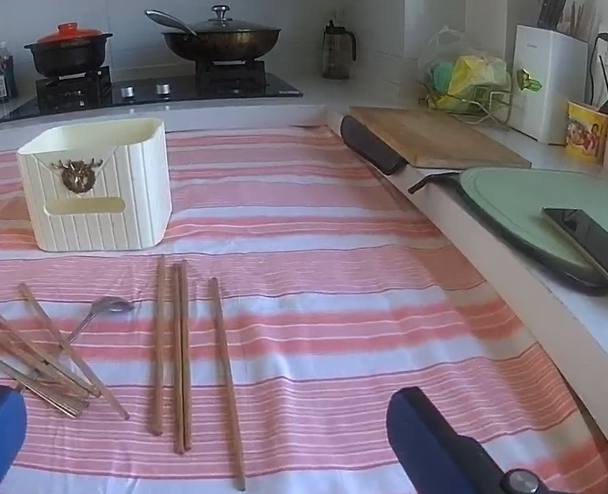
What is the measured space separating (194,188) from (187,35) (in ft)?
1.873

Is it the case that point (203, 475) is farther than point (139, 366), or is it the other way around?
point (139, 366)

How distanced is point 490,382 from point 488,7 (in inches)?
37.42

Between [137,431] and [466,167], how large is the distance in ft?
1.750

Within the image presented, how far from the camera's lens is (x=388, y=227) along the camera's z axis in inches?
21.92

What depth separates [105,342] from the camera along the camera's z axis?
337 mm

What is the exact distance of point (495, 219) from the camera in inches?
16.92

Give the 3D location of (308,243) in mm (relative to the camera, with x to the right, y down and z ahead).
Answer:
(5, -4, 509)

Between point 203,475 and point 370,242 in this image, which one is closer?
point 203,475

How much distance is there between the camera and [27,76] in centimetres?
119.5

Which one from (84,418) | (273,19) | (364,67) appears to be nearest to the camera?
(84,418)

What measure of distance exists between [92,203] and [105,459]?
11.52 inches

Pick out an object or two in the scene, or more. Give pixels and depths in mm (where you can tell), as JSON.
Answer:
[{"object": "phone", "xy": [601, 250]}, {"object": "wooden board", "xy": [441, 137], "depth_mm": 687}, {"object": "red-lidded pot", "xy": [68, 48], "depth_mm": 929}, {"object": "wok", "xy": [223, 40], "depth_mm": 987}]

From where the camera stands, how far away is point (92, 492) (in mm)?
213

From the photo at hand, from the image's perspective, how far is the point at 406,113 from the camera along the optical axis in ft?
2.707

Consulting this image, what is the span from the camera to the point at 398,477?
0.825 feet

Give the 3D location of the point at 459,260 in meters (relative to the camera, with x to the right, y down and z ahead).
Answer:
(0.185, 0.014, 0.493)

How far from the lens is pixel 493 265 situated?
43.0 centimetres
